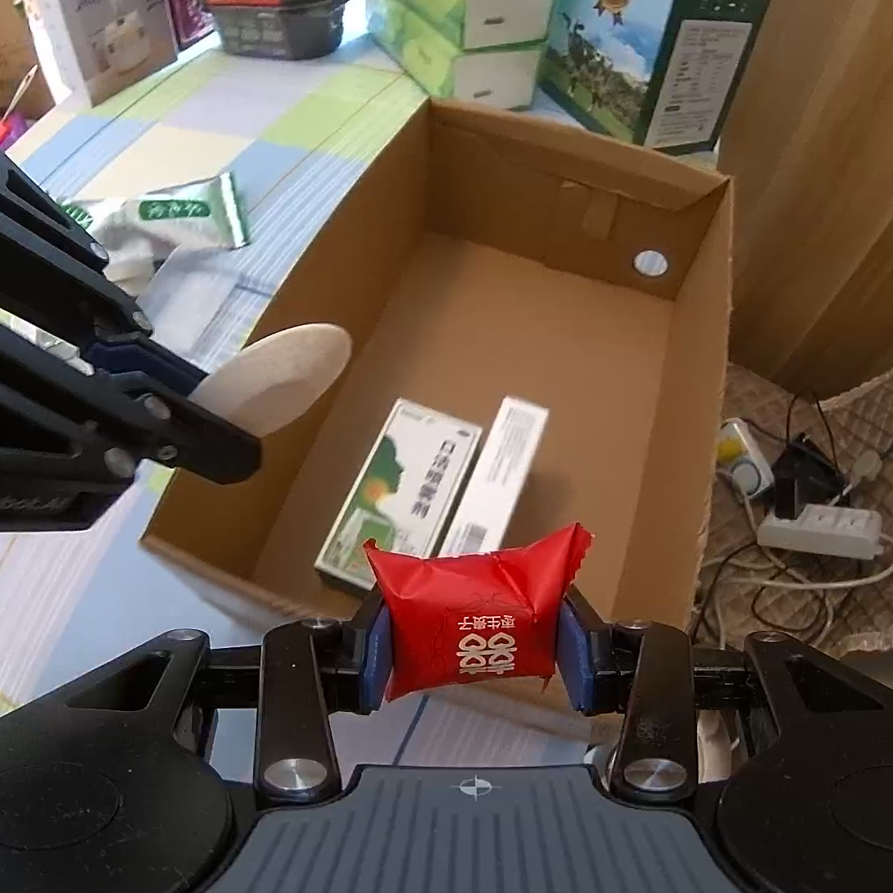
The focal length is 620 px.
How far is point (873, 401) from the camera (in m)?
0.750
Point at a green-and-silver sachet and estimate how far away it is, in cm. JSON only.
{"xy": [182, 216], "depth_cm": 43.3}
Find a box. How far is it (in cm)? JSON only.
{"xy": [559, 343], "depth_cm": 43.2}
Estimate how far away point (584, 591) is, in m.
0.352
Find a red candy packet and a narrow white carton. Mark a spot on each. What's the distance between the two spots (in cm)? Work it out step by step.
Red candy packet: pixel (477, 622), depth ≈ 12.5 cm
Narrow white carton: pixel (497, 474), depth ≈ 30.4 cm
Difference in the image plane ≈ 2.7 cm
Depth difference = 30.4 − 12.5 = 17.9 cm
Straight-line distance = √(difference in the image plane² + depth difference²) = √(2.7² + 17.9²) = 18.1 cm
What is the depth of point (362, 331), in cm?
40.4
